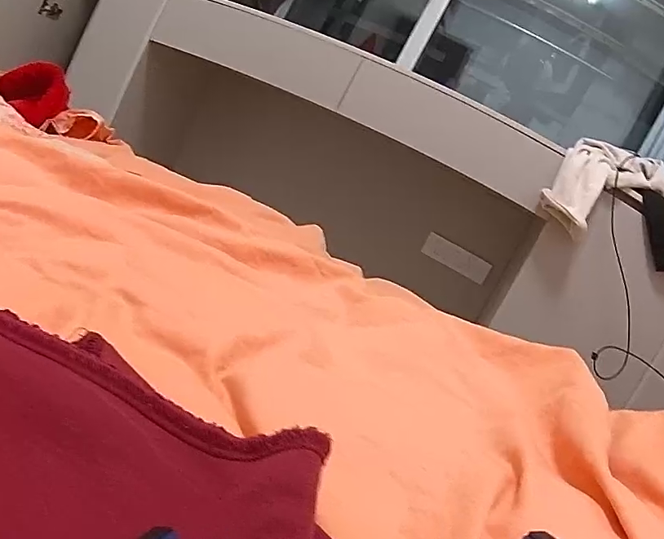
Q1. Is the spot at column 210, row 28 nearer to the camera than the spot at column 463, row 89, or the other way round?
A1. the spot at column 210, row 28

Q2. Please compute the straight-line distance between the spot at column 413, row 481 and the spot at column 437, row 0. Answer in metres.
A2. about 2.25 metres

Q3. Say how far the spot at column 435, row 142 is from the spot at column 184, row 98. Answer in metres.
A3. about 0.98 metres

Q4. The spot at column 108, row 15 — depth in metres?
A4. about 1.77 metres

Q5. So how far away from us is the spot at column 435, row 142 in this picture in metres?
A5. about 1.59 metres

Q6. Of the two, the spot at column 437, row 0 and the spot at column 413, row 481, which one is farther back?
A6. the spot at column 437, row 0

